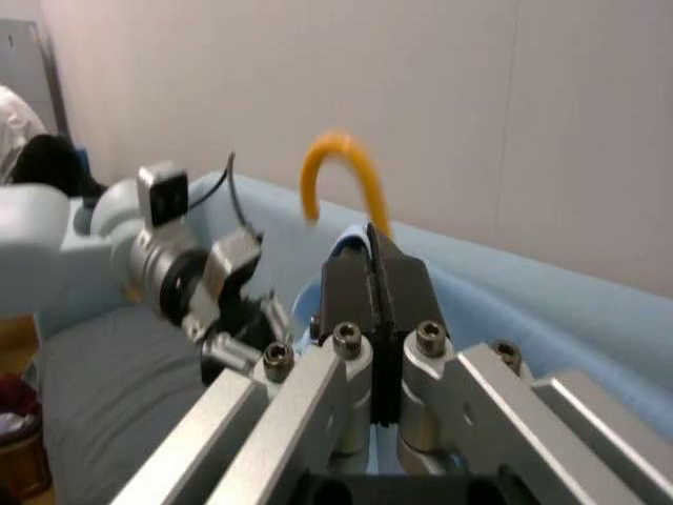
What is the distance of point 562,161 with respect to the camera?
60.1cm

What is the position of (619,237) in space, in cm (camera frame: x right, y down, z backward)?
(47.0, -2.1, -56.0)

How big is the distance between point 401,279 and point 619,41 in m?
0.617

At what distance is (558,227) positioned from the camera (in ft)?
2.036

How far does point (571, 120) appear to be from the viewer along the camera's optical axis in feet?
1.901

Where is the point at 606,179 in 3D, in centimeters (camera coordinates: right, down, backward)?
(44.7, -9.2, -55.9)

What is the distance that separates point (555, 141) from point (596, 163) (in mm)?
68

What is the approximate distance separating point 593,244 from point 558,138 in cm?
15.0

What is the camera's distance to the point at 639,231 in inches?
21.29

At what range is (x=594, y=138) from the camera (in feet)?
1.840

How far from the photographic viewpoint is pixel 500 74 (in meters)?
0.635

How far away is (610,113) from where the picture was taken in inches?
21.23

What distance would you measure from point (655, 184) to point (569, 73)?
182 millimetres

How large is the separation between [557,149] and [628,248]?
16.3cm

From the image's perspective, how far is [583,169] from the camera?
0.580 m

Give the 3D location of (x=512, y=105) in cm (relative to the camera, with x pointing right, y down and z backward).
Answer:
(33.4, -20.8, -63.7)

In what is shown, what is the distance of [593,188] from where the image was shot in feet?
1.886

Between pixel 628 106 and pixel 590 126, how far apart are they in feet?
0.162
